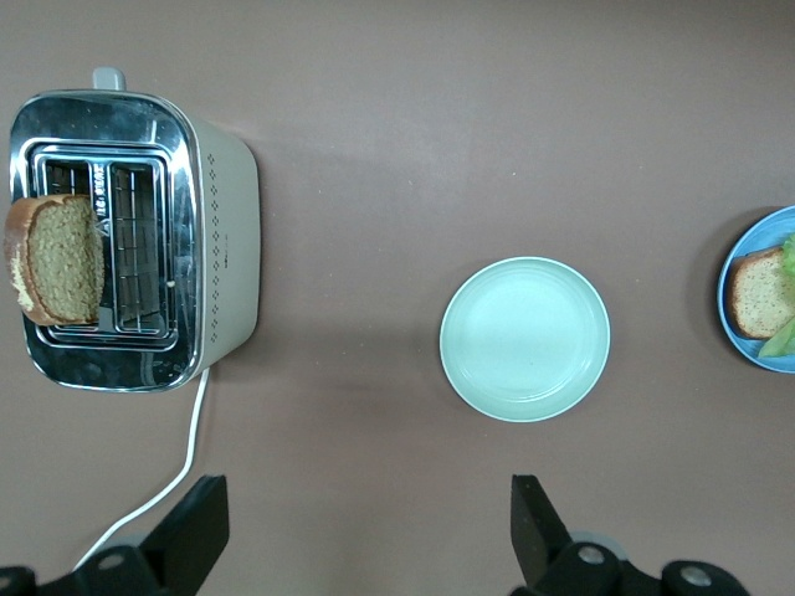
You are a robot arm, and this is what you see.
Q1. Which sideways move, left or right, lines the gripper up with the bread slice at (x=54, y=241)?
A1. Left.

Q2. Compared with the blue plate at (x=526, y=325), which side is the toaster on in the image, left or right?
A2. Left.

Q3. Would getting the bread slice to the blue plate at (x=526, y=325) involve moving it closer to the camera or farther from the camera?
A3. Farther.

